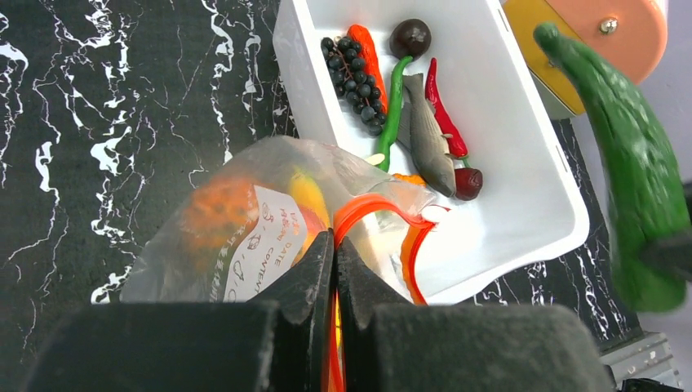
Question: Depth to the point at (576, 162), please. Measure in mm. Format: JSON
Answer: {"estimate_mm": 715}

Question: The point at (142, 45) and the point at (357, 278): distance (mm)? Format: JSON
Answer: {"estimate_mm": 449}

Question: From the camera's viewpoint, is the point at (357, 278) closer in than the point at (685, 229)? Format: JSON
Answer: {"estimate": true}

Question: I'd like the distance from the camera to the point at (317, 288). Measure in mm. Format: JSON
Answer: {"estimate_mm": 90}

Question: What's the z-distance of the point at (367, 136) from the camera (mm)? Format: JSON
Answer: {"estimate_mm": 508}

Question: What depth does the camera see the point at (556, 246) at (mm)? Format: JSON
Answer: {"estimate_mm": 406}

Question: Q: distance between the point at (556, 246) and the point at (317, 288) (mm)? Format: JSON
Answer: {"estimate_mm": 409}

